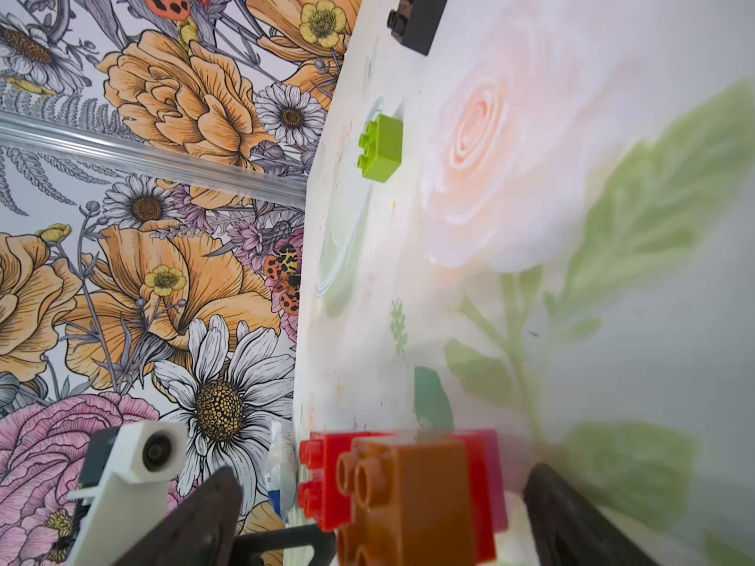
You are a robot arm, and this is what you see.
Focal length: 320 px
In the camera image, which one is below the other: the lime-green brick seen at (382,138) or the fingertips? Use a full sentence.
The fingertips appear below the lime-green brick seen at (382,138) in the camera image.
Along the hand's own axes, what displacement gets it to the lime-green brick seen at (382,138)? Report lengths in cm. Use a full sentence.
To touch the lime-green brick seen at (382,138), the robot must shift its gripper 0.2 cm left, 8.0 cm up and 18.8 cm forward.
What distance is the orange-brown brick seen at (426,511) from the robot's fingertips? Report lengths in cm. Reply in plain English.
Distance from the fingertips to the orange-brown brick seen at (426,511): 2.4 cm.
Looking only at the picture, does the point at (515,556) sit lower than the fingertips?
Yes.
